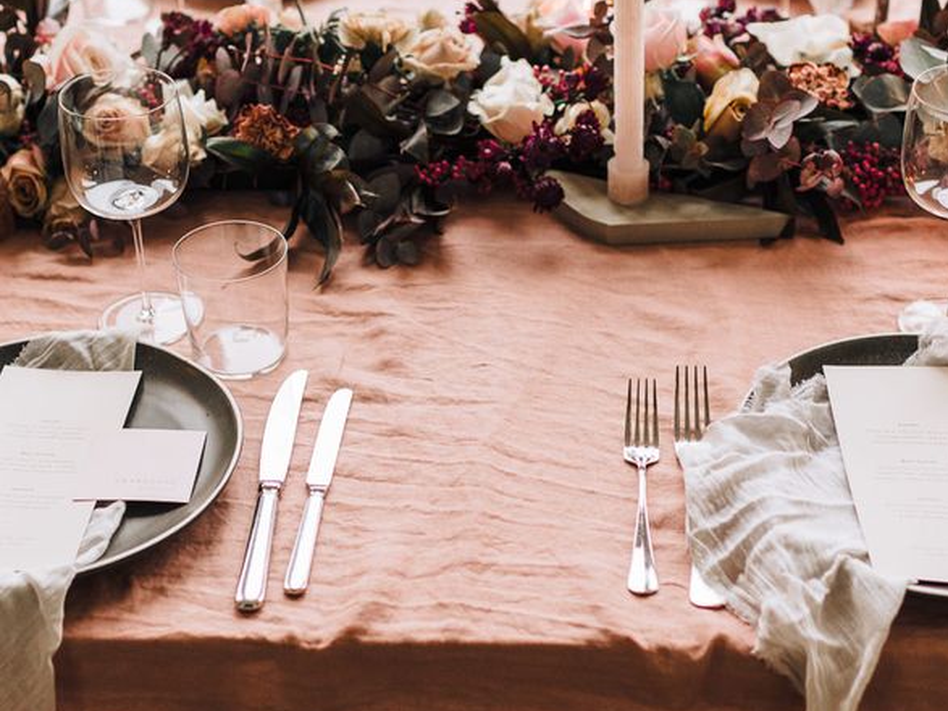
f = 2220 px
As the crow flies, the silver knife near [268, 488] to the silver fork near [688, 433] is 0.3 meters.
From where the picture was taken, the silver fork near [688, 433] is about 1.5 meters away.
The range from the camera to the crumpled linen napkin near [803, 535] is 1.4 meters.
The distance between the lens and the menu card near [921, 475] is 1.5 meters.
